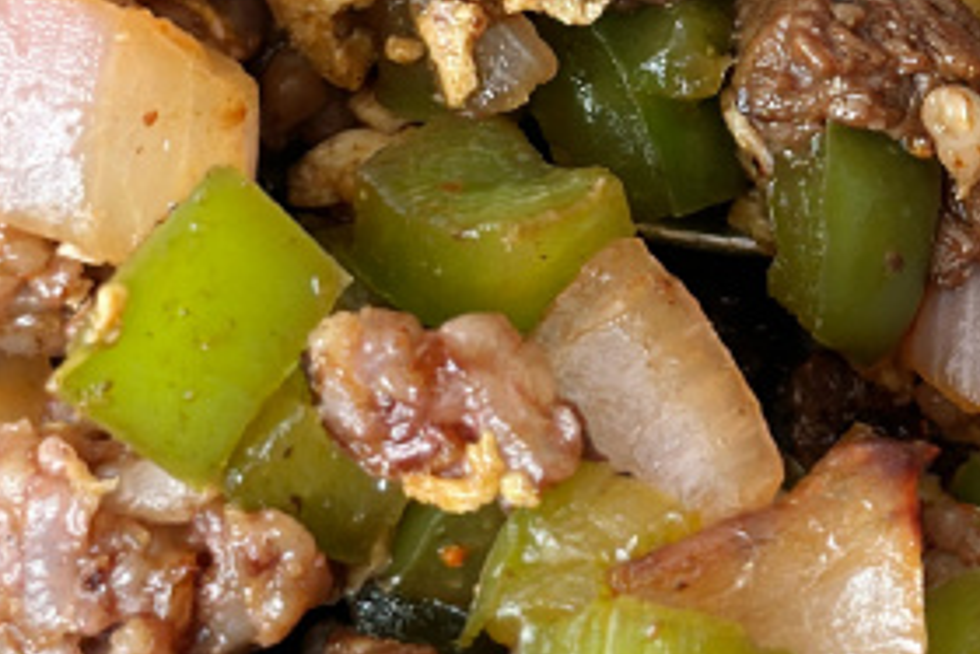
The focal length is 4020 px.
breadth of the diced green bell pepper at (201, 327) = 0.5 in
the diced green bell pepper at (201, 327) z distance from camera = 9.9 in
